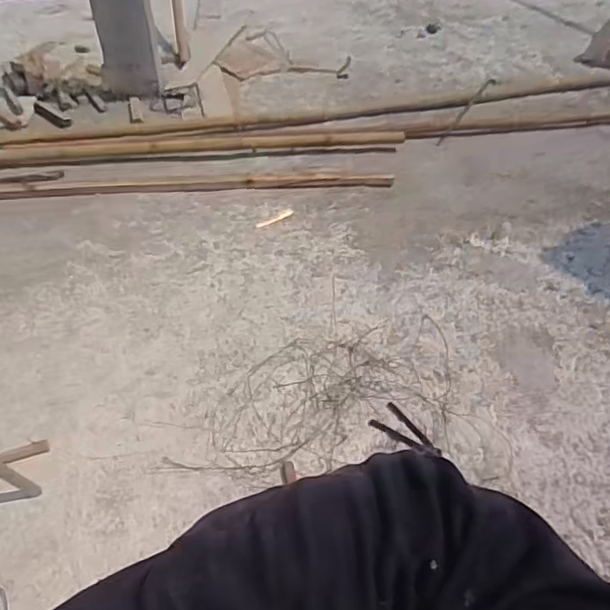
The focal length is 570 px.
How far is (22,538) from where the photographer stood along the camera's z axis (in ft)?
4.906

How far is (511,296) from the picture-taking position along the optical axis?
2276mm

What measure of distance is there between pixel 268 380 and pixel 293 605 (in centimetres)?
171.4

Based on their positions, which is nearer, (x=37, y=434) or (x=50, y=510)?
(x=50, y=510)

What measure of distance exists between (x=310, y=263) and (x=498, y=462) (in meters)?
1.121

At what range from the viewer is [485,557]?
237 millimetres

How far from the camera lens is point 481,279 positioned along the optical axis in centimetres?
234.2

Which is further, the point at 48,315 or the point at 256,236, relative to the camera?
the point at 256,236

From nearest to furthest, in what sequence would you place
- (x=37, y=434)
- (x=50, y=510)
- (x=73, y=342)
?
1. (x=50, y=510)
2. (x=37, y=434)
3. (x=73, y=342)

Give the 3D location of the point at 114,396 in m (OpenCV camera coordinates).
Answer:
(-0.646, 0.311, 1.888)

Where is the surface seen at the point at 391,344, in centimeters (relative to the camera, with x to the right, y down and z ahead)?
(30.6, 14.6, 203.0)

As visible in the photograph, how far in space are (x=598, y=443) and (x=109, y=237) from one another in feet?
6.807

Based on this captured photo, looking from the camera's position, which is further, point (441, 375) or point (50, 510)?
point (441, 375)

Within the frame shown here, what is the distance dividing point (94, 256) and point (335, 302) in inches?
41.68

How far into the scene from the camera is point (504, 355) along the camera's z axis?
2.045 meters

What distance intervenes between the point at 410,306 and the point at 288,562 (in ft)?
6.575

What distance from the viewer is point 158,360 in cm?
201.2

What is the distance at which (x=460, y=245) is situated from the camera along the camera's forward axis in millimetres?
2476

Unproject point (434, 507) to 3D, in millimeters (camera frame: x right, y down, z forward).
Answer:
(60, 93, 251)

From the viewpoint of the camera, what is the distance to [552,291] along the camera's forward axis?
2.272 metres

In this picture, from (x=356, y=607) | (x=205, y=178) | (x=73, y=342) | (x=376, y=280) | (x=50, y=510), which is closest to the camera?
(x=356, y=607)

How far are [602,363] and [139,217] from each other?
6.553 ft

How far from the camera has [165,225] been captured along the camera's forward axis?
8.527ft
